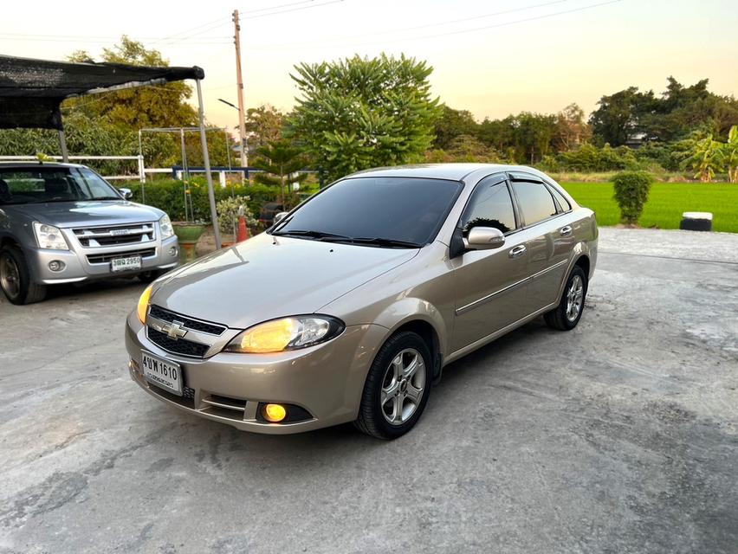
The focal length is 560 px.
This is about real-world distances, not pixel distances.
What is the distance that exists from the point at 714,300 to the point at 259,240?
17.4 feet

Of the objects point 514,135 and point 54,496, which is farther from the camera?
point 514,135

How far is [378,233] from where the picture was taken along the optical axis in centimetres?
371

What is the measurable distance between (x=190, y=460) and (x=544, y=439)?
1996 mm

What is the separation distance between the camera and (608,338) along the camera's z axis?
5090 millimetres

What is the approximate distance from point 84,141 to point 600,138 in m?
67.6

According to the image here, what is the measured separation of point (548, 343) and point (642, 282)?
3194mm

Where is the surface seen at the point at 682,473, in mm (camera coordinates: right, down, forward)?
(1627, 1021, 2891)

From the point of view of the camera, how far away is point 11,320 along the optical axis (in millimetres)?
5805

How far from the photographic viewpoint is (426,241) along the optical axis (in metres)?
3.53

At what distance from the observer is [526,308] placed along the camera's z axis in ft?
14.5

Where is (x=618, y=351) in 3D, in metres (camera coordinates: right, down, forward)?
(2.12, 0.64, 4.74)

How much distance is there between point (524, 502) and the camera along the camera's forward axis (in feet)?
8.64

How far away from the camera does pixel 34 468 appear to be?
9.74 ft

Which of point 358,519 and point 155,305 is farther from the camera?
point 155,305

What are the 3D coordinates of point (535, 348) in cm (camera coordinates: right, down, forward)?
(144, 62, 482)

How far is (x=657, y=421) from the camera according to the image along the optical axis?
3.46m

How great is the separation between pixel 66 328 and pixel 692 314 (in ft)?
21.0

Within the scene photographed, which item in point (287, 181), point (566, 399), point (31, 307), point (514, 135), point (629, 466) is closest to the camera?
point (629, 466)

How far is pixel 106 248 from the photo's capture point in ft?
21.0

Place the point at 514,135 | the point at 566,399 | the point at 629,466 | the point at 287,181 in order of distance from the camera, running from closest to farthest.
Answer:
the point at 629,466 → the point at 566,399 → the point at 287,181 → the point at 514,135

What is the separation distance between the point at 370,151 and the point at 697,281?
7.50m

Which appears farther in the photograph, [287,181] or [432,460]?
[287,181]
